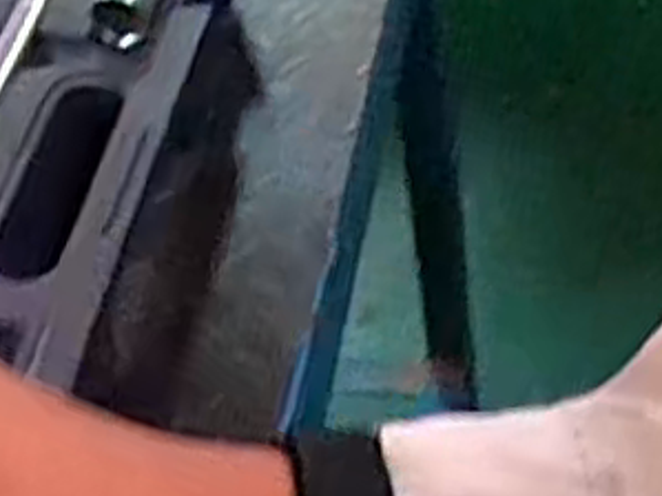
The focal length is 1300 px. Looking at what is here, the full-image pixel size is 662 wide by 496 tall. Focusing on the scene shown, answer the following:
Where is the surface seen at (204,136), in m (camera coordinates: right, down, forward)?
(-0.053, -0.047, 0.558)

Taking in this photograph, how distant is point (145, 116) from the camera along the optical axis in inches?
21.46

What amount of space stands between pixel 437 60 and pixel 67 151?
11.42 inches

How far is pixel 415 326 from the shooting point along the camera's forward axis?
945 millimetres

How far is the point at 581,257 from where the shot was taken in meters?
0.880

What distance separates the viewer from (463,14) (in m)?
0.717

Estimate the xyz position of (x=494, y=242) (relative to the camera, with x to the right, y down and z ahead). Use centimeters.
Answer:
(11.2, -0.4, 88.6)

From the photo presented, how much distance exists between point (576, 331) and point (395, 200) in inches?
6.85

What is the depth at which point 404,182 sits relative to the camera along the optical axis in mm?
854

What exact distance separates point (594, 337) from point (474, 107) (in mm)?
238

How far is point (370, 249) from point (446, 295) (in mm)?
69

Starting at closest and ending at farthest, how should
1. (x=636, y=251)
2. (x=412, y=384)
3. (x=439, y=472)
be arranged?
(x=439, y=472) < (x=636, y=251) < (x=412, y=384)

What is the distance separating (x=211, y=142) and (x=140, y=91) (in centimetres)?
3.6

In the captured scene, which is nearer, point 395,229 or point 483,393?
point 395,229

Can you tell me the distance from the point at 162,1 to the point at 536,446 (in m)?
0.326

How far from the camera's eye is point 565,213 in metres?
0.854

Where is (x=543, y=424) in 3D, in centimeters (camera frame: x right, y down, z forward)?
(5.2, 4.3, 31.5)

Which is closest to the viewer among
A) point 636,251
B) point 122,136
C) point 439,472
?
point 439,472

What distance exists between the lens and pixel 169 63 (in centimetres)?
55.6

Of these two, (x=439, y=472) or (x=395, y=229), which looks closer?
(x=439, y=472)

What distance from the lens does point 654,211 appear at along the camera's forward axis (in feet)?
2.762

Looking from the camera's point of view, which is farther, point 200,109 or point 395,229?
point 395,229

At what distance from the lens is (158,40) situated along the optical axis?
22.05 inches
